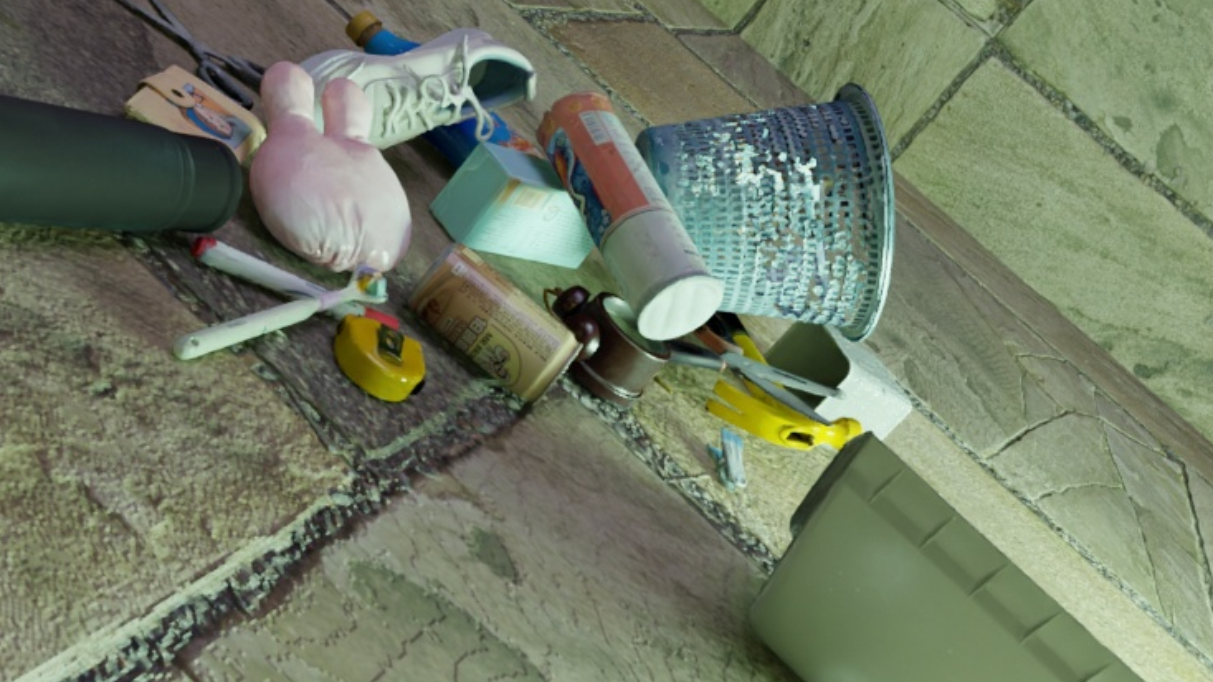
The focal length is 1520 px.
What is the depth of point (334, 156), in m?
1.015
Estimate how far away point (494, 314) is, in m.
1.024
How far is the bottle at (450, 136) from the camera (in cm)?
133.6
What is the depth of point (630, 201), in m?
1.165
